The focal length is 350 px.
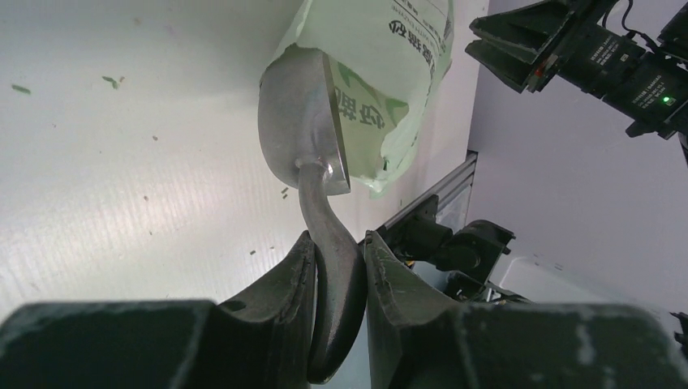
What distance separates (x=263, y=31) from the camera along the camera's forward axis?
0.257 meters

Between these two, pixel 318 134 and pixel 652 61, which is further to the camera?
pixel 652 61

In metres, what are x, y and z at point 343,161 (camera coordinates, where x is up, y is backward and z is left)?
(0.016, -0.162, 0.001)

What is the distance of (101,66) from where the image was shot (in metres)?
0.184

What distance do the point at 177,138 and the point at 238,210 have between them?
7.9cm

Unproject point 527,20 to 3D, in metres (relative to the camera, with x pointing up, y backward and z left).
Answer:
(0.179, -0.353, -0.186)

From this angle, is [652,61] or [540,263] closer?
[652,61]

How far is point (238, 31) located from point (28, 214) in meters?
0.166

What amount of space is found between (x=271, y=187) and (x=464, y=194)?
0.569 m

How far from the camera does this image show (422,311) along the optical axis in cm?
6.7

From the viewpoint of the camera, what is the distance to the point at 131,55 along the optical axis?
0.635ft

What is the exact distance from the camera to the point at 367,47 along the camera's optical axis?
177 mm

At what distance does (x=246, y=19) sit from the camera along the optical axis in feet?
0.799

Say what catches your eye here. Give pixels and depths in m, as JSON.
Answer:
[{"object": "grey metal scoop", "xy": [302, 130], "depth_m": 0.160}]

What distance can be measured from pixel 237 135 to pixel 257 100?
0.032 metres

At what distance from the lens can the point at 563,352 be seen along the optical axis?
31 millimetres

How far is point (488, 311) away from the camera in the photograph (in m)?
0.033
